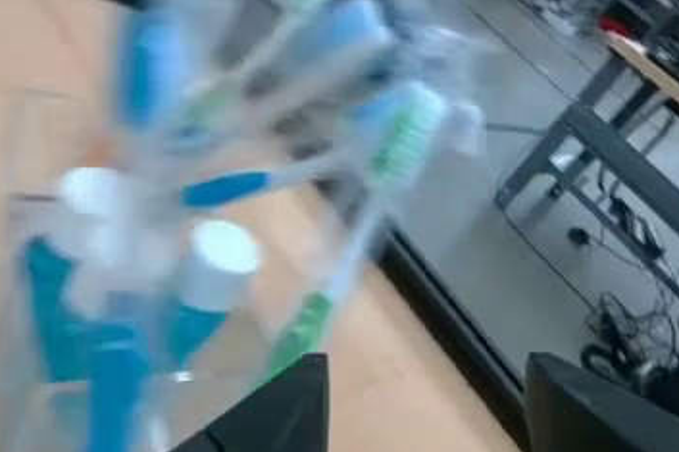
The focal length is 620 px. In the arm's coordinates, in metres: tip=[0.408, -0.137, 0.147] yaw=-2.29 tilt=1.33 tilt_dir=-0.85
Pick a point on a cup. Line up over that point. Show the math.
Cup: pixel (95, 364)
Spot straight below the gripper: below the picture
Error right in the picture ~ -0.054 m
Error up in the picture ~ 0.028 m
Picture right, in the arm's axes = (cos(yaw), sin(yaw)) = (cos(-2.29), sin(-2.29)) = (-0.659, -0.752)
Picture up, in the arm's axes = (-sin(yaw), cos(yaw)) = (0.752, -0.659)
Move = error right * picture right + error up * picture up = -0.054 * (-0.659, -0.752) + 0.028 * (0.752, -0.659) = (0.057, 0.022) m
Goal = tip + move = (0.408, -0.137) + (0.057, 0.022) = (0.465, -0.115) m
Distance to move = sqrt(0.057**2 + 0.022**2) = 0.061 m
Lined up already (within 0.02 m)? 0.061 >= 0.02, so no
